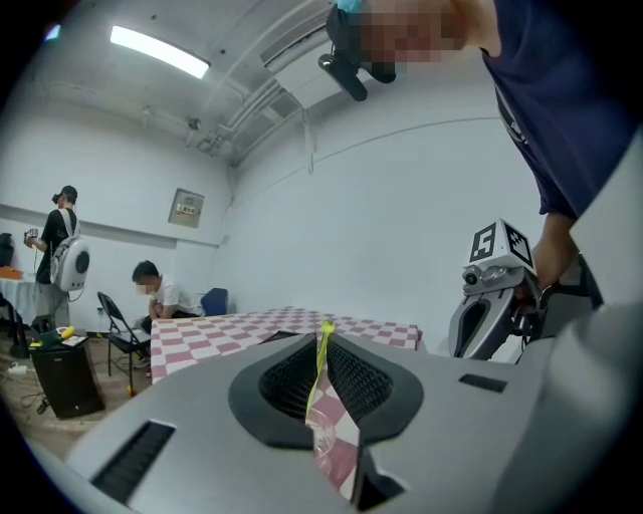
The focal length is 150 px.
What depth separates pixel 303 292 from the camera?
1237 millimetres

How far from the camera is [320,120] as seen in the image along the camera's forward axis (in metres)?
1.41

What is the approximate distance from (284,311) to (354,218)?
2.841 feet

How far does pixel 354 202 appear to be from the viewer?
108.2cm

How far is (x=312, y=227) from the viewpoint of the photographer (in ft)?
4.15

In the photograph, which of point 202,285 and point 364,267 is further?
point 202,285

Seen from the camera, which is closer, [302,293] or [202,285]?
[302,293]

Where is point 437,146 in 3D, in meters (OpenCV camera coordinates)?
(0.811, -0.789, 0.761)

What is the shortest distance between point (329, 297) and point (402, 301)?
0.51 meters

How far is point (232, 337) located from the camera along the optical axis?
0.54 m

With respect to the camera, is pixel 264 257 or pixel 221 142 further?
pixel 221 142

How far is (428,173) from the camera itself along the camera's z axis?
0.80 meters

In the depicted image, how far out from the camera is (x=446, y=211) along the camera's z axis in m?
0.73

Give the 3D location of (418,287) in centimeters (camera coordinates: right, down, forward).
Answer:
(56.4, 17.1, 79.0)

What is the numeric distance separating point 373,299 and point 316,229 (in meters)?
0.70

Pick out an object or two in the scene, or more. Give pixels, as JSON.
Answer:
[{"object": "star stick", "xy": [322, 357]}]

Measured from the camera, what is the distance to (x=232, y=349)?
1.457 feet

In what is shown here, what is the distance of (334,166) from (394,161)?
0.52 meters
